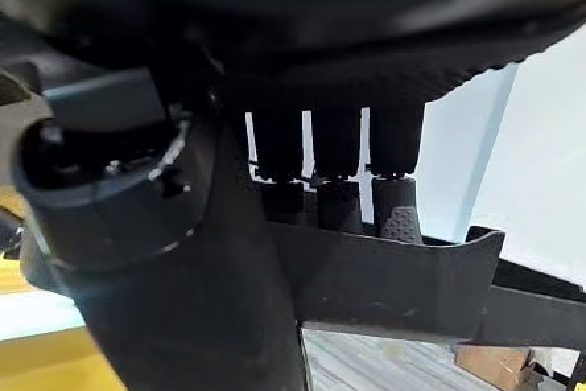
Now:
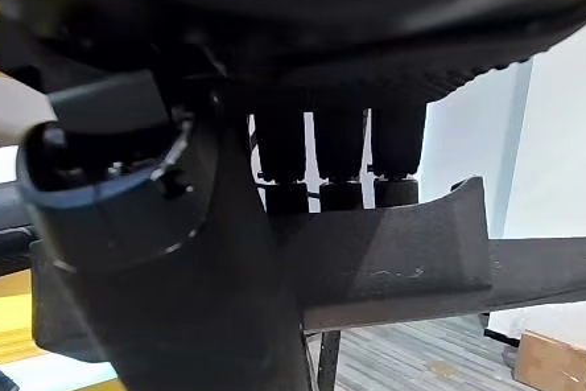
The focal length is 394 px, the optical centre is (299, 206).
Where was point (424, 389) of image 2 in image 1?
[372, 365]
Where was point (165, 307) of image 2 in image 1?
on the gripper
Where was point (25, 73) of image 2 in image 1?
on the gripper
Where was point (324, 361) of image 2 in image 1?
hidden
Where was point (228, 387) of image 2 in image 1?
on the gripper
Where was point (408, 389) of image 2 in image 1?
[357, 364]
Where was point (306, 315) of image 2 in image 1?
on the gripper
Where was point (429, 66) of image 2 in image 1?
on the gripper
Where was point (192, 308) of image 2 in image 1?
on the gripper
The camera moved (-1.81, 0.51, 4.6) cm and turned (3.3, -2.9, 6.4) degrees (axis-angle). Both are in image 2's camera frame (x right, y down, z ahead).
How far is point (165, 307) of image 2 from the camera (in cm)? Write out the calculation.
Match in image 1: it moves with the camera, so can't triangulate
Depth ≈ 6.9 cm
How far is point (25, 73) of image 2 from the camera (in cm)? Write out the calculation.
Match in image 1: it moves with the camera, so can't triangulate
Depth ≈ 6.2 cm
